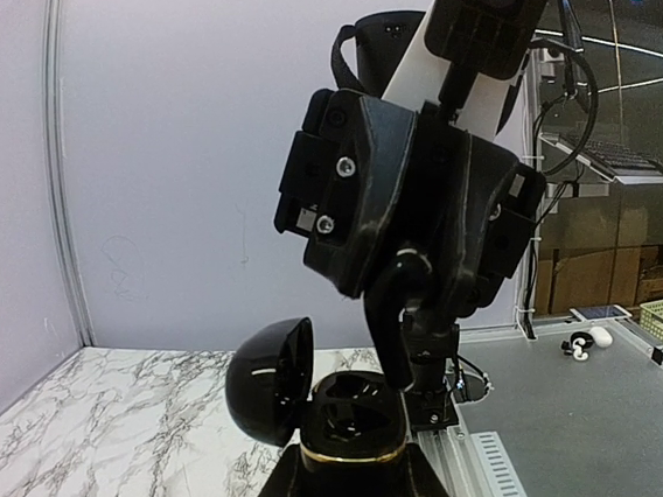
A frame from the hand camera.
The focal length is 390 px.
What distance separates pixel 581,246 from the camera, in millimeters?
About 2370 mm.
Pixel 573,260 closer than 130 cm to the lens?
No.
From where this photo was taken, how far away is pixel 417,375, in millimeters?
About 553 mm.
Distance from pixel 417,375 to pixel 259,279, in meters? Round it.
About 0.38 m.
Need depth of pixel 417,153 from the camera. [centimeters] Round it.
About 14 cm.
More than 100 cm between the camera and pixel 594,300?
Yes.
